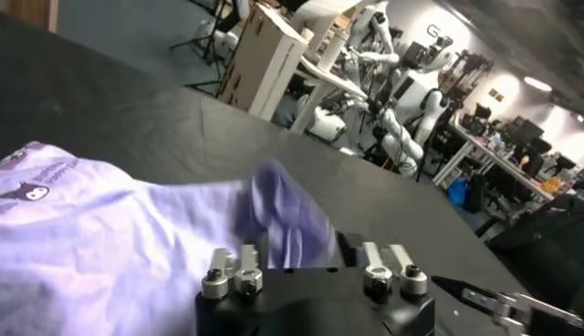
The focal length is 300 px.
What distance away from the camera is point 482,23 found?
5.672 m

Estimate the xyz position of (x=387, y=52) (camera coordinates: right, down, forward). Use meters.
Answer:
(0.854, -1.047, 2.688)

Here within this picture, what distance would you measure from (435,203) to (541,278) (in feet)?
3.672

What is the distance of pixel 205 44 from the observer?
11.762 feet

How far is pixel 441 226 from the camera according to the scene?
0.637m

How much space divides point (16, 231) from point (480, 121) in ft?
15.061

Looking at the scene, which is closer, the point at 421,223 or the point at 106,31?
the point at 421,223

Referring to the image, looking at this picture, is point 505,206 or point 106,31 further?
point 505,206

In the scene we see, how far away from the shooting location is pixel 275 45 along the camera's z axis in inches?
48.32

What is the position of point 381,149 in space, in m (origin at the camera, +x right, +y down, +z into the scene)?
(0.688, -0.151, 2.310)

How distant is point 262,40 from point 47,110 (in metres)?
1.204

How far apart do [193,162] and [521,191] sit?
416.3cm

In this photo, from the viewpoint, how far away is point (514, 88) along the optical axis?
5.258 meters

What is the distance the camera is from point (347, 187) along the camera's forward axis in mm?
557

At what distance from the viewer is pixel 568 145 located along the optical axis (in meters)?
4.759

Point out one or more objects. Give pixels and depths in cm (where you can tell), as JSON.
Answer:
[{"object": "shirt", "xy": [110, 256], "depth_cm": 22.3}, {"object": "small dark printed graphic", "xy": [26, 191]}]

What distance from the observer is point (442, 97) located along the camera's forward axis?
1.830 meters

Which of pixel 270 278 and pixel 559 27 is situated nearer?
pixel 270 278
